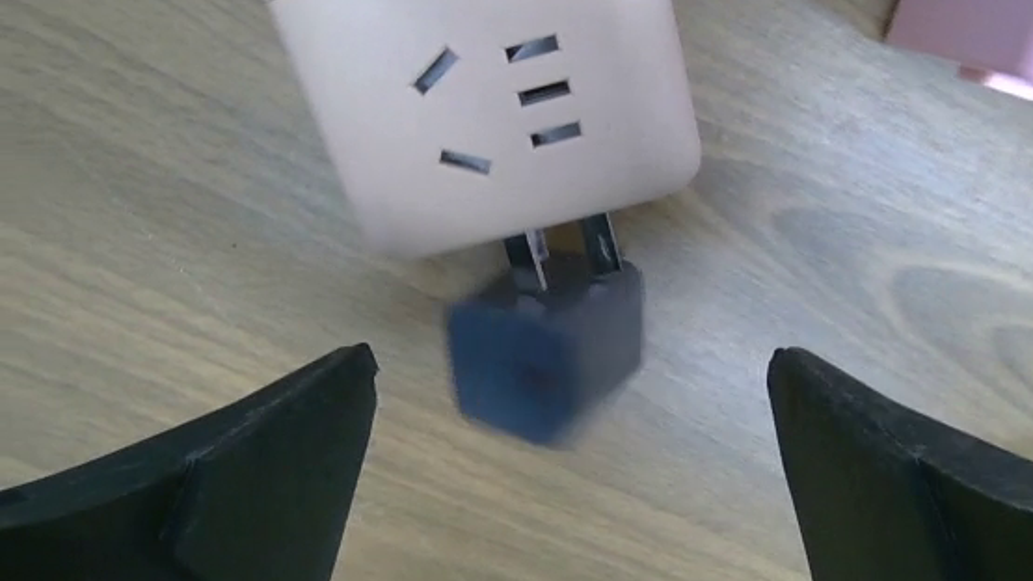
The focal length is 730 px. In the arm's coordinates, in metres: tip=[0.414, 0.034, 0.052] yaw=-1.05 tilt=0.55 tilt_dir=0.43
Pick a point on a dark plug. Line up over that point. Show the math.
Dark plug: pixel (544, 356)
Where the gripper would land: (572, 361)
Gap right in the image ≈ -0.005 m
Gap up in the image ≈ 0.007 m
Image right, in the arm's axes = (cos(yaw), sin(yaw)) = (cos(-1.05), sin(-1.05)) = (0.498, -0.867)
Image up, in the arm's axes = (-sin(yaw), cos(yaw)) = (0.867, 0.498)
Move = gap right × image right + gap up × image up = -0.005 × (0.498, -0.867) + 0.007 × (0.867, 0.498) = (0.004, 0.008) m
New position = tip + move = (0.414, 0.034) + (0.004, 0.008) = (0.418, 0.042) m
Distance to move = √(0.004² + 0.008²) = 0.009 m
Lined up to begin with (within 0.02 m)? 0.009 < 0.02, so yes
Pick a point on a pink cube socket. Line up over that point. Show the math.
Pink cube socket: pixel (475, 32)
Where the gripper would land: (572, 361)
Gap right in the image ≈ -0.012 m
Gap up in the image ≈ 0.065 m
Image right, in the arm's axes = (cos(yaw), sin(yaw)) = (cos(-1.05), sin(-1.05)) = (0.498, -0.867)
Image up, in the arm's axes = (-sin(yaw), cos(yaw)) = (0.867, 0.498)
Move = gap right × image right + gap up × image up = -0.012 × (0.498, -0.867) + 0.065 × (0.867, 0.498) = (0.050, 0.043) m
New position = tip + move = (0.414, 0.034) + (0.050, 0.043) = (0.464, 0.077) m
Distance to move = √(0.050² + 0.043²) = 0.066 m
Lined up to begin with (within 0.02 m)? 0.066 ≥ 0.02, so no
